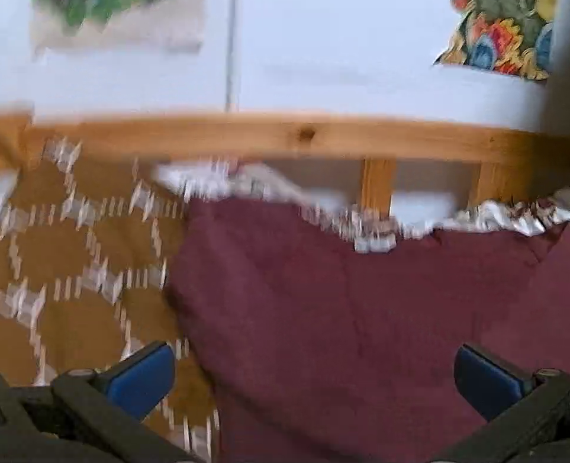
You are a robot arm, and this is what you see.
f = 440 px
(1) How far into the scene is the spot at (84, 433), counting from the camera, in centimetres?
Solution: Looks like 7 centimetres.
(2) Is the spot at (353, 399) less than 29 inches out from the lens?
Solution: yes
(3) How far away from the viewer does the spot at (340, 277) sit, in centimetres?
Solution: It's 41 centimetres away.
